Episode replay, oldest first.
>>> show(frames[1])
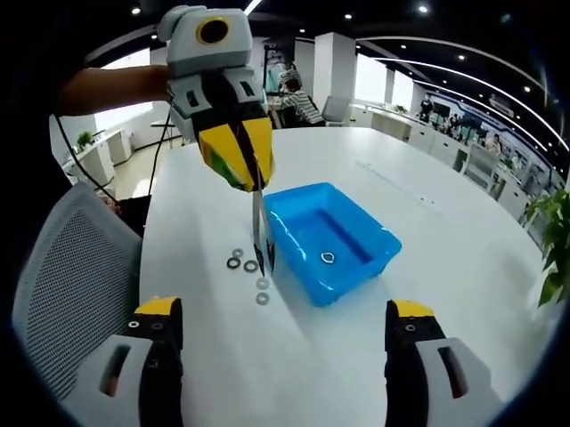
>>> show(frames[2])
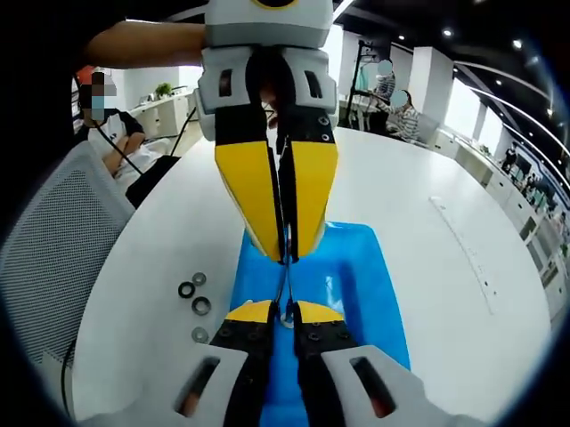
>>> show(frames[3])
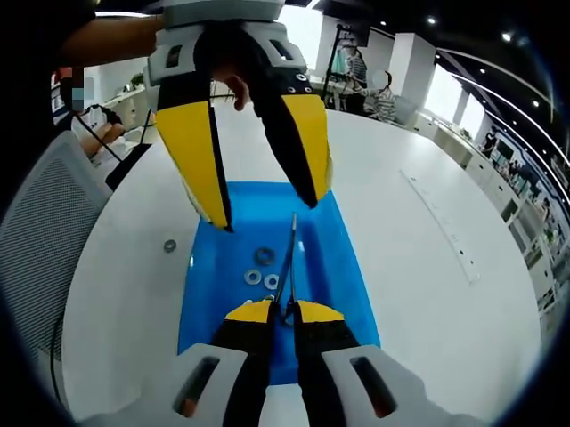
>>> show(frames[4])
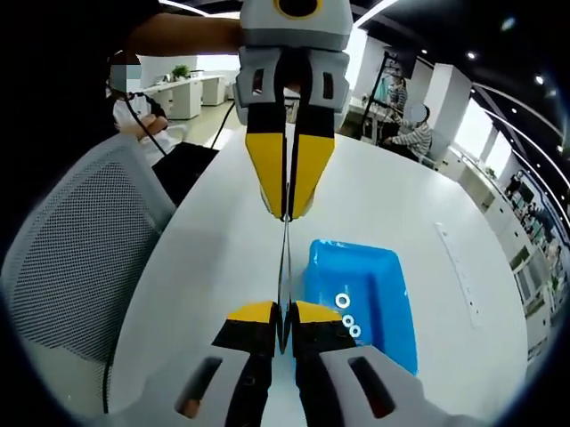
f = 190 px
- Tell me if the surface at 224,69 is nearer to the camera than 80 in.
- no
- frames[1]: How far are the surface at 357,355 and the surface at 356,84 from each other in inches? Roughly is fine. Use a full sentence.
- The distance separating the surface at 357,355 and the surface at 356,84 is roughly 205 in.
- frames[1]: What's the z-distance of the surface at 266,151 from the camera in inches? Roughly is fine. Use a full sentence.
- The surface at 266,151 is at a depth of 4 in.
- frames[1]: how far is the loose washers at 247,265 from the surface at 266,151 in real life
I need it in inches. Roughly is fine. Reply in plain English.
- Straight-line distance, the surface at 266,151 to the loose washers at 247,265: 7 in.
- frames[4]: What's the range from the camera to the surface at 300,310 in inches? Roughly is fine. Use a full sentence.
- The estimated depth of the surface at 300,310 from the camera is 4 in.
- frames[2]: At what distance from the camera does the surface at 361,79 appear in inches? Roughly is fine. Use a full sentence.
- The surface at 361,79 is at a depth of 52 in.
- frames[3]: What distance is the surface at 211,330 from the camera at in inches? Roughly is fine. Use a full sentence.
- The distance from the camera to the surface at 211,330 is 5 in.
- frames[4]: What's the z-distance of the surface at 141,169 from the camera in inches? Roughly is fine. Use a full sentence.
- From where the picture was taken, the surface at 141,169 is about 8 in away.
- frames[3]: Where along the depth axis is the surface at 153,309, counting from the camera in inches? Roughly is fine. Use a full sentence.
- The image puts the surface at 153,309 at a depth of 5 in.
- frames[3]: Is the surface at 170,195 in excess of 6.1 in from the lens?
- yes
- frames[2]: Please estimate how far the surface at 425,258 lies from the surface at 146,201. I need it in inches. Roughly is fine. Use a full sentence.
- A string stretched from the surface at 425,258 to the surface at 146,201 would measure 18 in.
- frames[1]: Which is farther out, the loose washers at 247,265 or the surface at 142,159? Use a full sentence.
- Comparing the surface at 142,159 and the loose washers at 247,265, the more distant object is the surface at 142,159.
